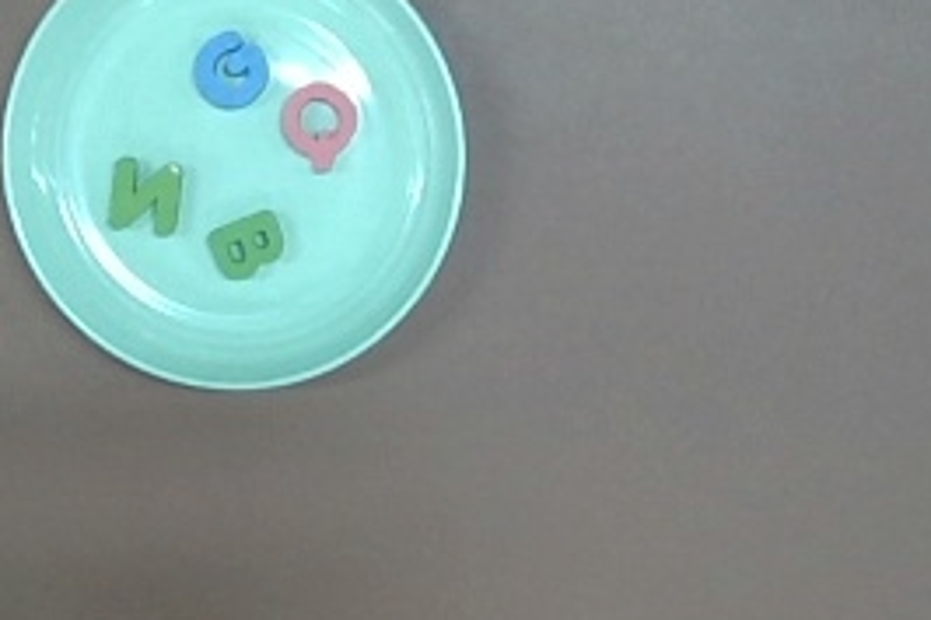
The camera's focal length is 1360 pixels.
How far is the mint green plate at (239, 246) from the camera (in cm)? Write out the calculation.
True size ≈ 19.7 cm
Opposite edges: (5, 154), (463, 154)
Size in the image = 463 − 5 = 458 px
Distance from the camera = focal length × true size / size in the image = 1360 × 19.7 / 458 = 58.5 cm
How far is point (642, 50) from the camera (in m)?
0.59
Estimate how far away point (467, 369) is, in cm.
61.6
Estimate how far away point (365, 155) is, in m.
0.60
